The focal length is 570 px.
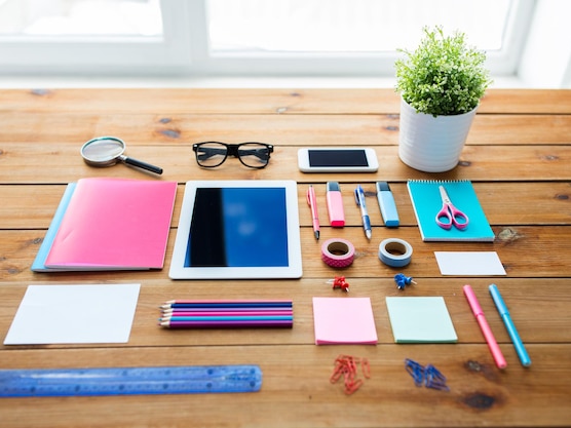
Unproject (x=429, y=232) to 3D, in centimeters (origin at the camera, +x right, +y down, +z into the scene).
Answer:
(28, 4, 110)

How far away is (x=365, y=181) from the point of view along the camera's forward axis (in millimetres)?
1250

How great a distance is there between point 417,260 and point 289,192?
1.00 feet

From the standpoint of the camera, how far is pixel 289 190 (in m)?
1.21

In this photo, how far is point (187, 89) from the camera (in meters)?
1.59

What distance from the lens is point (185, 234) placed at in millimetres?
1087

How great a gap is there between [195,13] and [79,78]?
0.45 m

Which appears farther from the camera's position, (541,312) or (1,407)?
(541,312)

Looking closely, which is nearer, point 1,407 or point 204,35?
point 1,407

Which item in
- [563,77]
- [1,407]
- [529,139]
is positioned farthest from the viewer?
[563,77]

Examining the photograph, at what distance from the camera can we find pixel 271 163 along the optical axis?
130 cm

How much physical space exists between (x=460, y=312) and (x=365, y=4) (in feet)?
4.13

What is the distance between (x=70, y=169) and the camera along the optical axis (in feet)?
4.14

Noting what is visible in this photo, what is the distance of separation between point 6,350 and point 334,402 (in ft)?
1.66

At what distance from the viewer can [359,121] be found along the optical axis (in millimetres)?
1460

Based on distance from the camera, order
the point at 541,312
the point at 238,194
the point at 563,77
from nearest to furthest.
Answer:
the point at 541,312 < the point at 238,194 < the point at 563,77

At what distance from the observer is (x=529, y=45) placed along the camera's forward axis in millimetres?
1918

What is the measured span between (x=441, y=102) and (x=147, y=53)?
1088mm

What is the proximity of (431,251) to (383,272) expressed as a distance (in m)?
0.11

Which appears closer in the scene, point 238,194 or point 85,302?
point 85,302

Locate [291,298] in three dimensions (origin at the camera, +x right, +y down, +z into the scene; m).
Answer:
(0.01, 0.14, 0.97)

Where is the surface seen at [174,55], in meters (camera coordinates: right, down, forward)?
(-0.37, -0.52, 1.88)

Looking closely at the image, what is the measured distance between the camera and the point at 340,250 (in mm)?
1069
